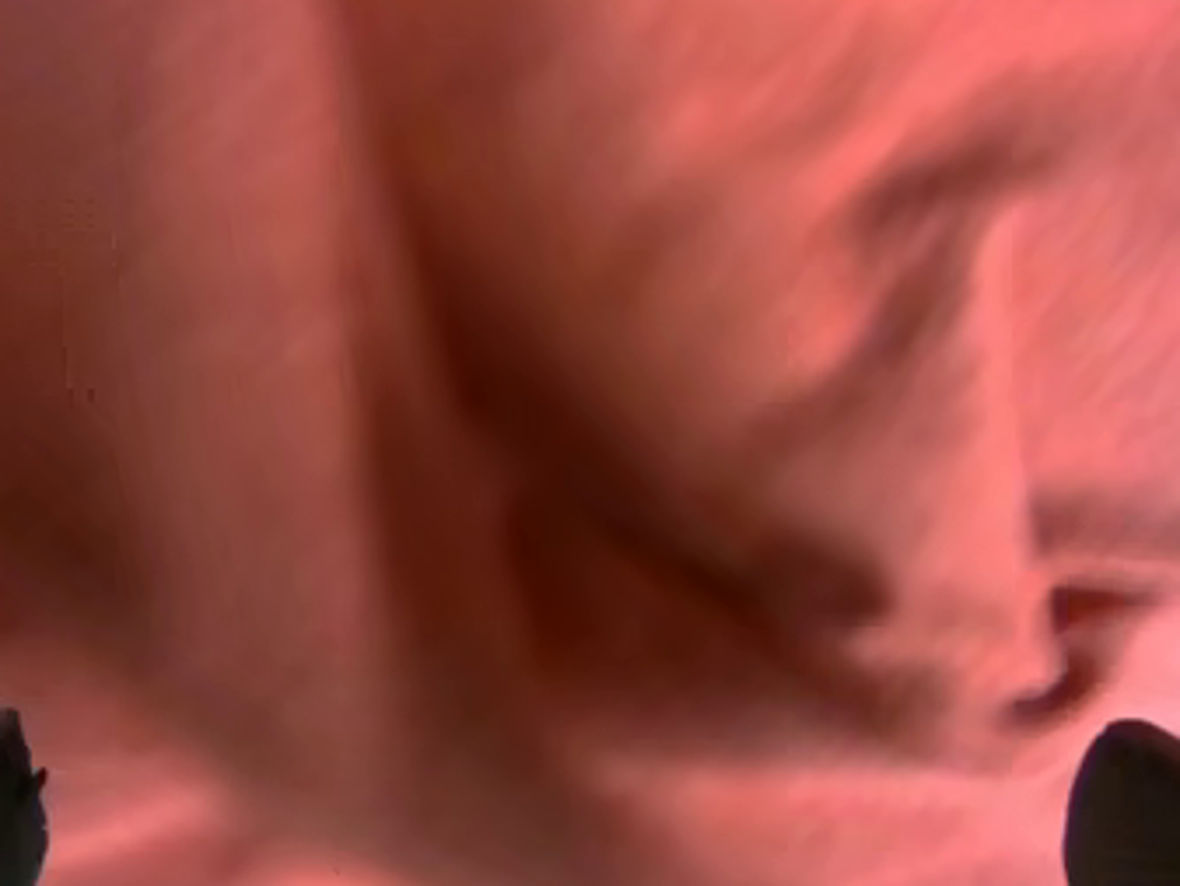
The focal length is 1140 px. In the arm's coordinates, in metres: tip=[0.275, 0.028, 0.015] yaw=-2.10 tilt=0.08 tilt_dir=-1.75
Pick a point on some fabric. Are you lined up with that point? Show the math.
Fabric: pixel (590, 288)
Going straight down, the gripper lands at: (536, 602)
Offset right in the image ≈ 0.004 m
Offset up in the image ≈ 0.035 m
Image right, in the arm's axes = (cos(yaw), sin(yaw)) = (cos(-2.10), sin(-2.10)) = (-0.505, -0.863)
Image up, in the arm's axes = (-sin(yaw), cos(yaw)) = (0.863, -0.505)
Move = offset right · image right + offset up · image up = 0.004 · (-0.505, -0.863) + 0.035 · (0.863, -0.505) = (0.028, -0.021) m
Target = tip + move = (0.275, 0.028) + (0.028, -0.021) = (0.303, 0.007) m
Distance to move = √(0.028² + (-0.021)²) = 0.035 m
Lined up (within 0.02 m)? 0.035 ≥ 0.02, so no
